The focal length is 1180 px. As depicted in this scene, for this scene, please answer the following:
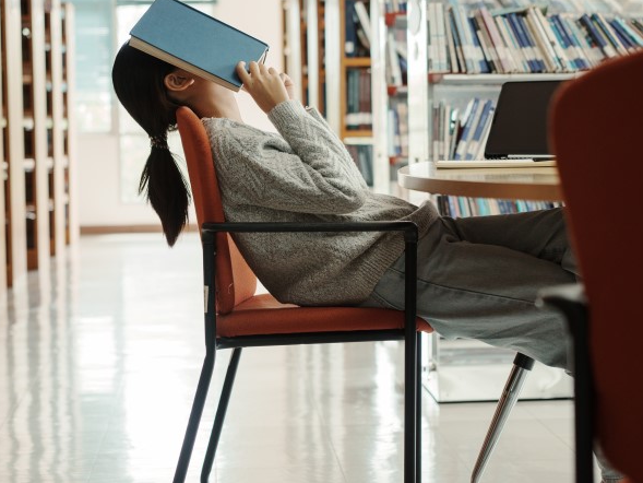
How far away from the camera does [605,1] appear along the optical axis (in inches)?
173

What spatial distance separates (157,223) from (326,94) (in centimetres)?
600

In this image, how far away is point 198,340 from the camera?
5358mm

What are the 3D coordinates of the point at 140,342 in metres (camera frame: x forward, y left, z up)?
(5.30, 0.81, -0.45)

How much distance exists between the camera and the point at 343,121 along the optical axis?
6.96 meters

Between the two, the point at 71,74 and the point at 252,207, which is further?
the point at 71,74

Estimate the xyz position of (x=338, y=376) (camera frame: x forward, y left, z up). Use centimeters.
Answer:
(450, -7, -51)

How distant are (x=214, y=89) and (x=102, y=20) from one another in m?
11.1

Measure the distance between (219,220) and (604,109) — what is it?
1267 millimetres

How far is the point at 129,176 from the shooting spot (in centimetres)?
1331

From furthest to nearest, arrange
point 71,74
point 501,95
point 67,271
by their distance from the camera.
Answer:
point 71,74 > point 67,271 > point 501,95

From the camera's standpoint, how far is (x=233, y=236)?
7.81 ft

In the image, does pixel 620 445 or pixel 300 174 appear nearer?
pixel 620 445

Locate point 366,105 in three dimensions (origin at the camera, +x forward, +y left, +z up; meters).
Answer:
(7.12, -0.27, 0.82)

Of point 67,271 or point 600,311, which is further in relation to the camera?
point 67,271

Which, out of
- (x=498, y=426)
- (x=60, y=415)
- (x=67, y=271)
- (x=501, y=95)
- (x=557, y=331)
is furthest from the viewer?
(x=67, y=271)

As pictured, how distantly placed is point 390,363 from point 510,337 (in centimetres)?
261

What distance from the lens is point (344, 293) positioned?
2.28m

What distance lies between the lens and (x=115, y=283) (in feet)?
25.5

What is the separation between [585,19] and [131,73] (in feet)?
7.44

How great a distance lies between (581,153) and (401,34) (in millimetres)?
4218

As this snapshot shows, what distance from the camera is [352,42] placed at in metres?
6.91

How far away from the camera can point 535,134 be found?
3.21 m
